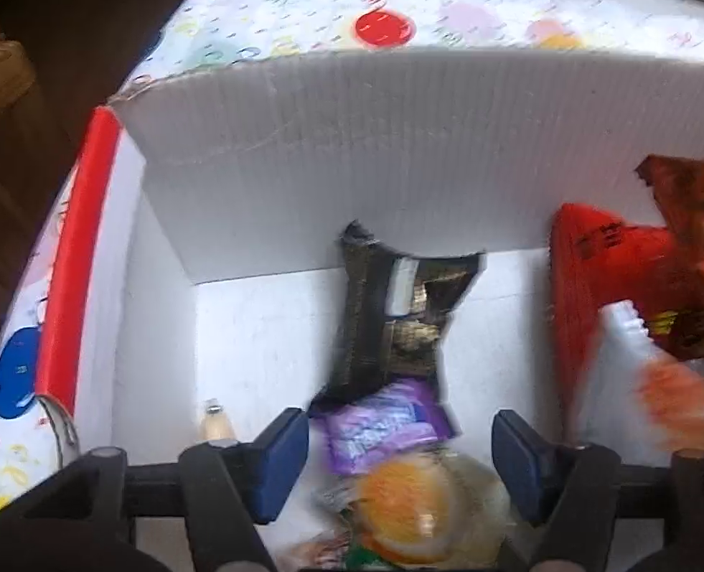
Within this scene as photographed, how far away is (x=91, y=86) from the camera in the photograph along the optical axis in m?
1.42

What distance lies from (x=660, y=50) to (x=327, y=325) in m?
0.32

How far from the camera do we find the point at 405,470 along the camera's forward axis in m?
0.16

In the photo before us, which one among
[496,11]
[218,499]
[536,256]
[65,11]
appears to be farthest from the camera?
[65,11]

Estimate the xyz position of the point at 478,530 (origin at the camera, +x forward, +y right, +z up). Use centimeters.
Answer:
(14.8, 3.7, -7.5)

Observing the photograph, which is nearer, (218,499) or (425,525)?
(218,499)

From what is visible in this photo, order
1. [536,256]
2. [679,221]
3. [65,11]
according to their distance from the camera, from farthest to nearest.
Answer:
1. [65,11]
2. [536,256]
3. [679,221]

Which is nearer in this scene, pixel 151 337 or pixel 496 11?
pixel 151 337

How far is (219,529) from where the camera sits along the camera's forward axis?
0.07 m

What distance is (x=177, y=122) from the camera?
0.16 meters

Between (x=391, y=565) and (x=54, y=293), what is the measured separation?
4.76 inches

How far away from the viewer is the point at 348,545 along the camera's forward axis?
0.521 ft

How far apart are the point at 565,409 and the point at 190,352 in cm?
14.5

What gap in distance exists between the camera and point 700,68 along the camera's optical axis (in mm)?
150

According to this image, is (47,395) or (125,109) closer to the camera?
(47,395)

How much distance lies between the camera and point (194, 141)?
165 mm

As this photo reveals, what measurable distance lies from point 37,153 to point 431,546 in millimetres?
476

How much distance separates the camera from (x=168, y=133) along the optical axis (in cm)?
15.9

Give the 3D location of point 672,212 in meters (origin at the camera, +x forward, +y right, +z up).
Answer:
(0.130, 0.089, 0.021)

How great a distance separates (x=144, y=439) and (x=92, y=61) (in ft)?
5.73

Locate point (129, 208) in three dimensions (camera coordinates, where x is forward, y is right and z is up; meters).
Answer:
(0.148, -0.066, 0.023)

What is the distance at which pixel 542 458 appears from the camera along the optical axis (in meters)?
0.10

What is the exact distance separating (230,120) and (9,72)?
1.149 feet
